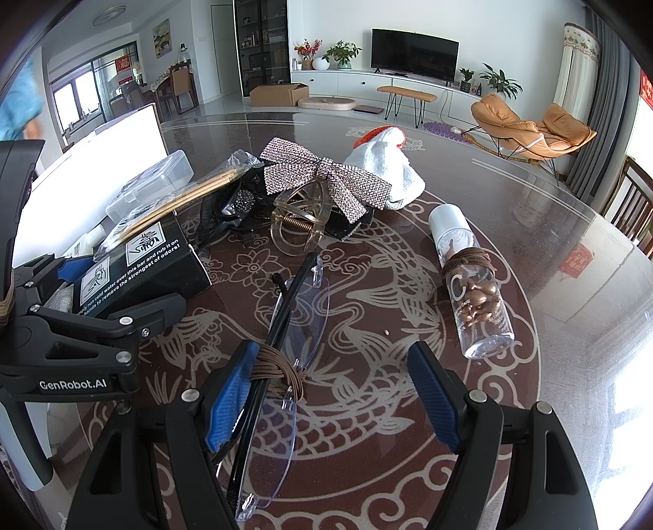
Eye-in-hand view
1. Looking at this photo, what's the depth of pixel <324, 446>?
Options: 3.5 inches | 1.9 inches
3.5 inches
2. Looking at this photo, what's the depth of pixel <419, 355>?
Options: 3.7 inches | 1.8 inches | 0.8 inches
3.7 inches
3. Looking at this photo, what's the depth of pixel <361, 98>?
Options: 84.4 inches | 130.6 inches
84.4 inches
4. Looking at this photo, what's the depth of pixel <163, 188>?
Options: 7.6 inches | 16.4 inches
7.6 inches
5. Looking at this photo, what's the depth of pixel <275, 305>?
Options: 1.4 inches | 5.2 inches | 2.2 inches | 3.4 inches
5.2 inches
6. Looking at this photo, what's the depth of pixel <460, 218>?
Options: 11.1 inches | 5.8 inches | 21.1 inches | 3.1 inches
5.8 inches
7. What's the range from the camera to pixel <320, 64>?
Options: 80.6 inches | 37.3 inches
80.6 inches
